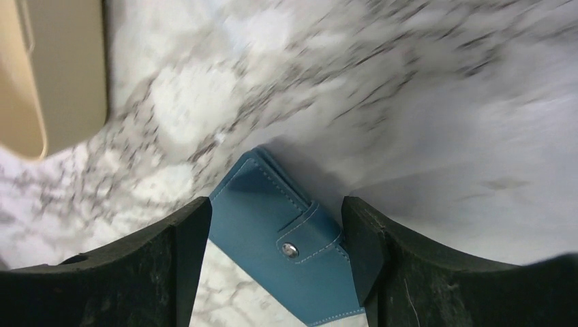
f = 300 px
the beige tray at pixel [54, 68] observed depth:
0.14 m.
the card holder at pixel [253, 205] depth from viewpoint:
0.16 m.
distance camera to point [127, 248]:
0.08 m.
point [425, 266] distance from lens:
0.06 m.
